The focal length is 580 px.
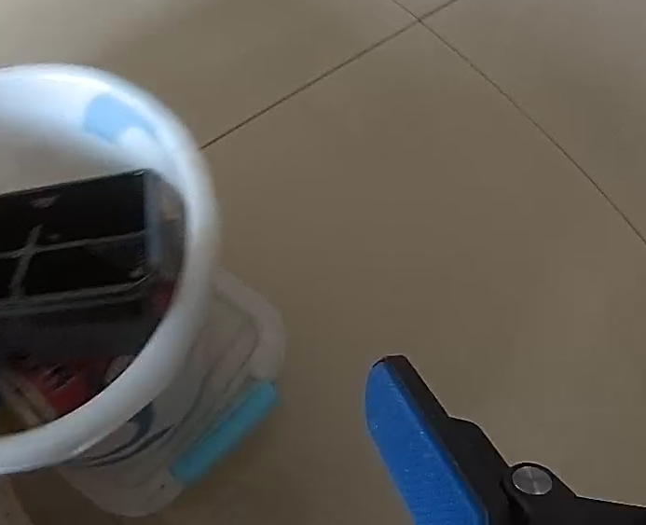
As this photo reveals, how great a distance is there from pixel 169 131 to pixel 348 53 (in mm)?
476

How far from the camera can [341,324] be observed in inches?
20.65

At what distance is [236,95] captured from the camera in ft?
2.016

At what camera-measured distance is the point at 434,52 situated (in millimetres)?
664

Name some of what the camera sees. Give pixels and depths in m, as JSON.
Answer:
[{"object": "light blue latch", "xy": [228, 438], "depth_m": 0.358}, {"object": "beige tiled floor", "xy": [499, 79], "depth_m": 0.655}]

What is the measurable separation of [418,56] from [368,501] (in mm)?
491

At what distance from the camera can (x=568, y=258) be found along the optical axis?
57.1 cm

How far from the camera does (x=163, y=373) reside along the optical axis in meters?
0.191

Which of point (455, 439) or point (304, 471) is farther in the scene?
point (304, 471)

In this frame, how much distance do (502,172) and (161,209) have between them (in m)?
0.459

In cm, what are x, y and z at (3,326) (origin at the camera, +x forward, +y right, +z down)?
(17.5, -10.8, 2.4)

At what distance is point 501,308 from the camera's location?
54.4cm

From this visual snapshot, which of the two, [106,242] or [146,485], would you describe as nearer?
[106,242]

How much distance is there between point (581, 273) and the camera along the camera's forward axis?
0.565m

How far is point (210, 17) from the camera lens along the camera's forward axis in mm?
663

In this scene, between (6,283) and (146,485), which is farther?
(146,485)

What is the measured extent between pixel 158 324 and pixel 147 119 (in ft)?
0.304

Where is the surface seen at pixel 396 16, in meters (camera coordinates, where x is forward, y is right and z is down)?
(0.685, 0.106, -0.306)
